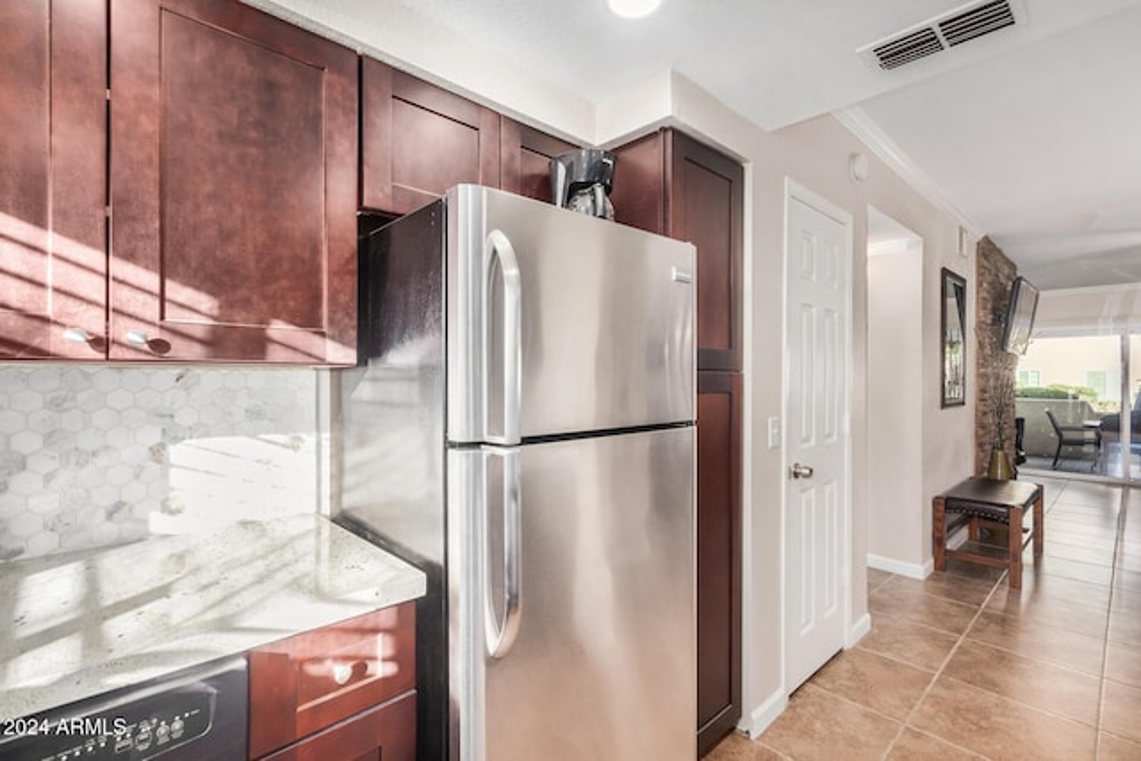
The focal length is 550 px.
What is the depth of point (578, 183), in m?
1.63
